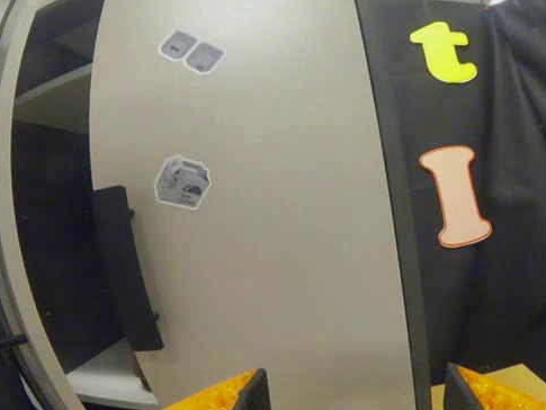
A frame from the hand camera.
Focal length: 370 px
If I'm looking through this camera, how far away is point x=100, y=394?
Around 38.0 centimeters.
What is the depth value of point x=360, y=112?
Roughly 27.6 centimeters from the viewpoint.
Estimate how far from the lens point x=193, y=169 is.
Its depth is about 26.1 centimeters.
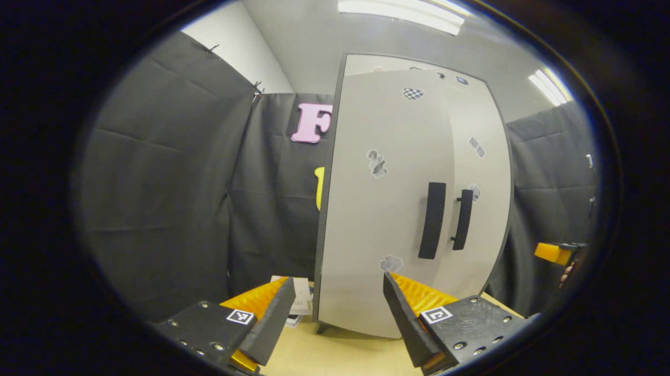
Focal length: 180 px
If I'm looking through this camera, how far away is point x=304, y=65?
Around 177.4 centimeters.
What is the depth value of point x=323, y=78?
Roughly 207.6 centimeters from the viewpoint.
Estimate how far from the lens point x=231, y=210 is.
Its depth is about 91.4 centimeters.
